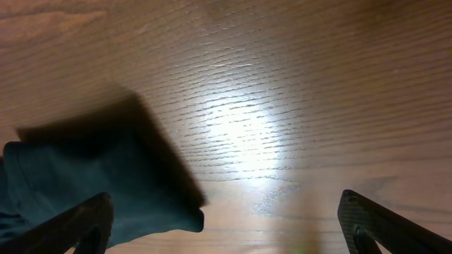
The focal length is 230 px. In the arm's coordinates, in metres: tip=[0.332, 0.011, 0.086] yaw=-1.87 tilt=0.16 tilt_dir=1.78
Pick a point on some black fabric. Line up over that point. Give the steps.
Black fabric: at (55, 173)
Going straight down, the gripper lands at: (242, 109)
Offset right in the image ≈ -0.142 m
Offset up in the image ≈ -0.045 m
Image right, in the arm's axes = (cos(yaw), sin(yaw)) = (cos(-1.87), sin(-1.87)) = (-0.295, -0.956)
Image up, in the arm's axes = (-sin(yaw), cos(yaw)) = (0.956, -0.295)
Move = offset right × image right + offset up × image up = -0.142 × (-0.295, -0.956) + (-0.045) × (0.956, -0.295) = (-0.001, 0.149) m
Goal = tip + move = (0.332, 0.011) + (-0.001, 0.149) = (0.331, 0.160) m
Length of the move = √((-0.001)² + 0.149²) = 0.149 m
Lined up to begin with (within 0.02 m)? 0.149 ≥ 0.02, so no
